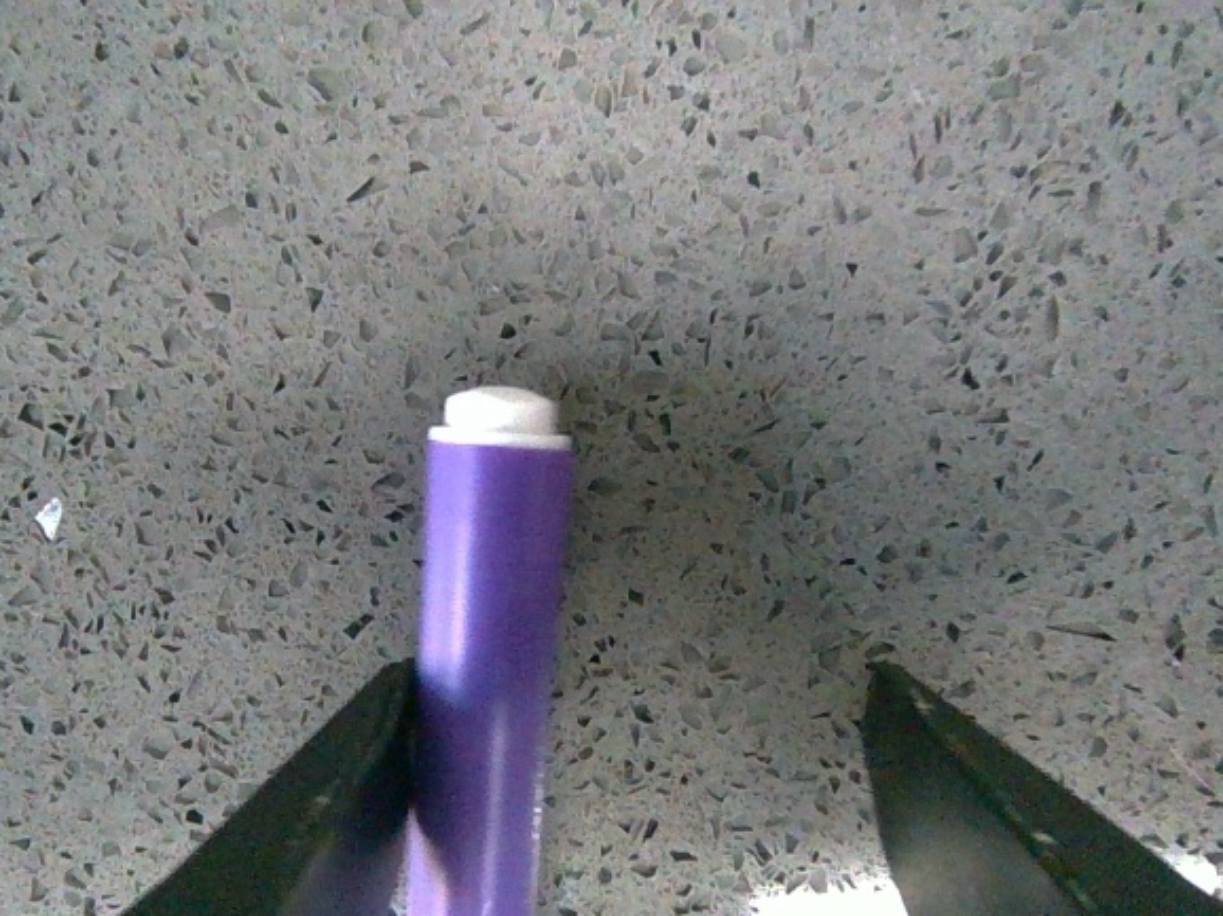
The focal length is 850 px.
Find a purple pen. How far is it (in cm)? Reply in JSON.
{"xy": [500, 460], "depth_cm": 8.5}
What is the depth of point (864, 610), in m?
0.10
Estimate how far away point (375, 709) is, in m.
0.09
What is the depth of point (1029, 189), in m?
0.10
